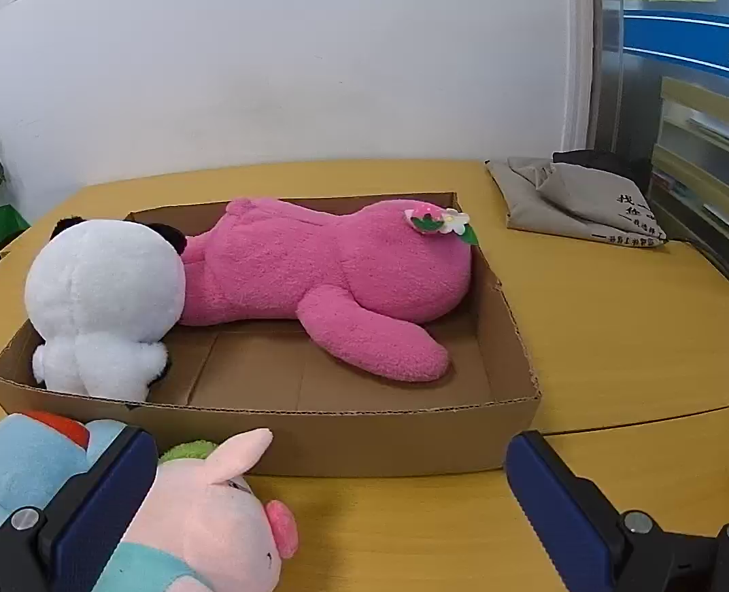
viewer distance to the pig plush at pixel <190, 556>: 6.3 inches.
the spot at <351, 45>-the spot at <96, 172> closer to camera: The spot at <351, 45>.
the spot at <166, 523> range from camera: 6.7 inches.
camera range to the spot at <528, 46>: 32.0 inches.
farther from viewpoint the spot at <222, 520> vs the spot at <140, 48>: The spot at <140, 48>.
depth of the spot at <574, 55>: 31.9 inches.
